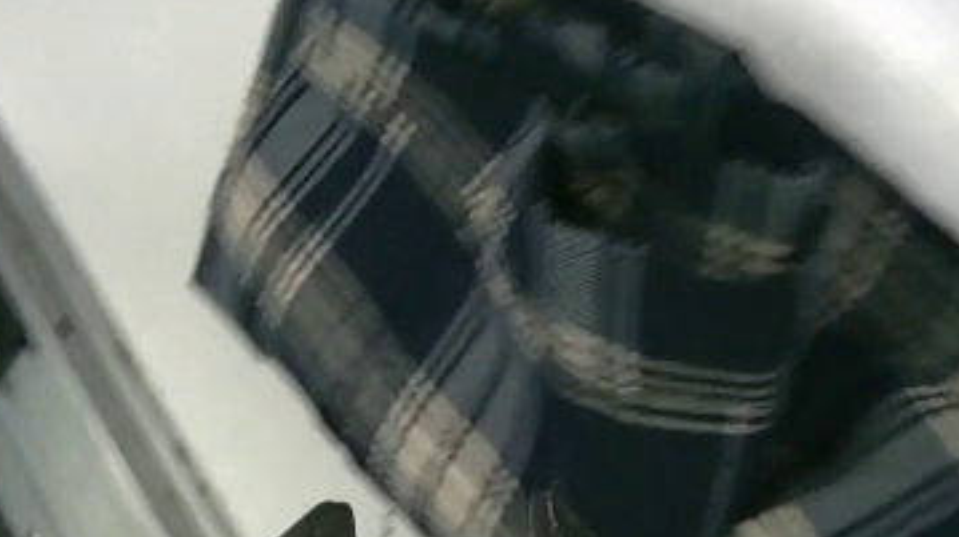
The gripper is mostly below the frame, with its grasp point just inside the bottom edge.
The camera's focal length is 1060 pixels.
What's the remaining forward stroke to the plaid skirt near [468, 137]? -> 193 millimetres in the pointing direction.
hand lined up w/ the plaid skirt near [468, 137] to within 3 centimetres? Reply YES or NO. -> NO
